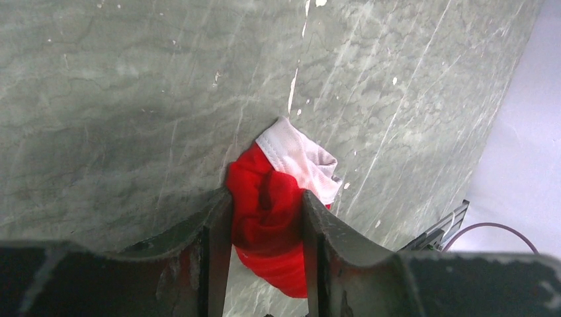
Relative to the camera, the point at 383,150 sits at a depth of 10.4 in.
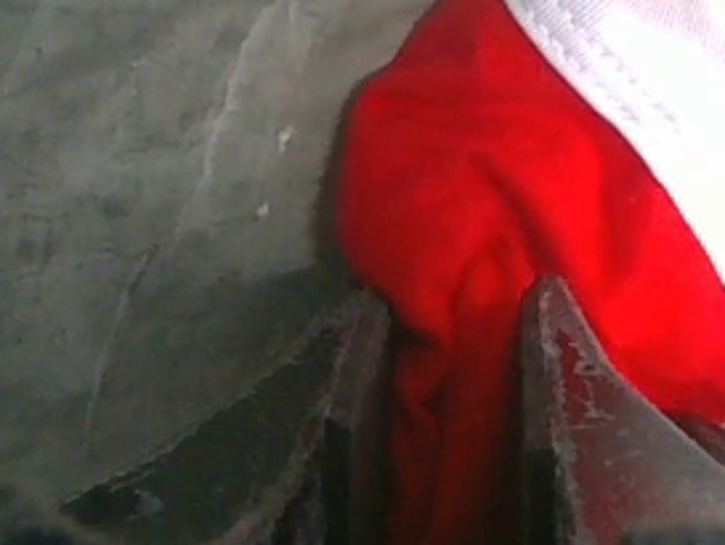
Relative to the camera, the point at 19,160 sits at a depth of 4.6 in.
